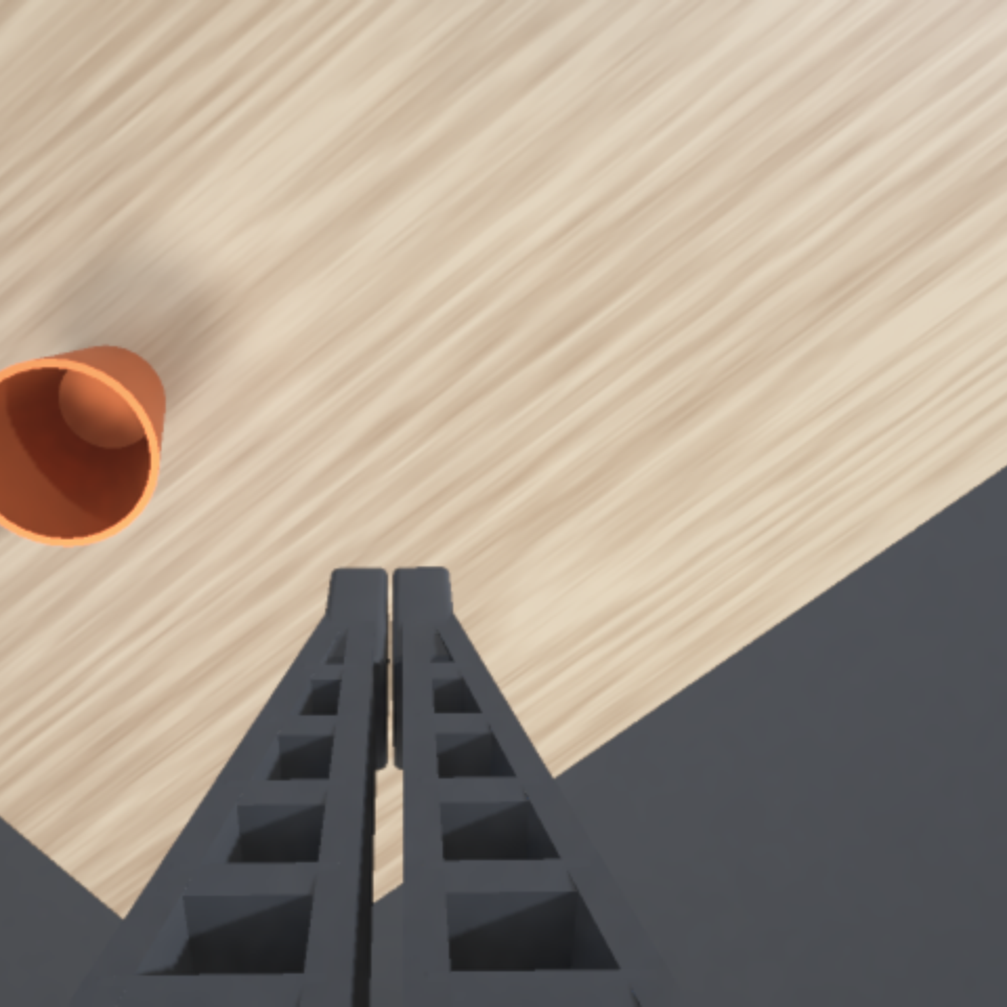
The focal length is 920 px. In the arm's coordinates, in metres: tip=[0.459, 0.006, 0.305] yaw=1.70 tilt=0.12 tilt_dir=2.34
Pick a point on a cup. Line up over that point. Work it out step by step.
Cup: pixel (66, 443)
Going straight down, the gripper lands at: (335, 321)
Error right in the image ~ -0.124 m
Error up in the image ~ -0.048 m
Image right, in the arm's axes = (cos(yaw), sin(yaw)) = (cos(1.70), sin(1.70)) = (-0.129, 0.992)
Image up, in the arm's axes = (-sin(yaw), cos(yaw)) = (-0.992, -0.129)
Move = error right * image right + error up * image up = -0.124 * (-0.129, 0.992) + (-0.048) * (-0.992, -0.129) = (0.064, -0.117) m
New position = tip + move = (0.459, 0.006) + (0.064, -0.117) = (0.523, -0.111) m
Distance to move = sqrt(0.064**2 + (-0.117)**2) = 0.133 m
Lined up already (within 0.02 m)? 0.133 >= 0.02, so no
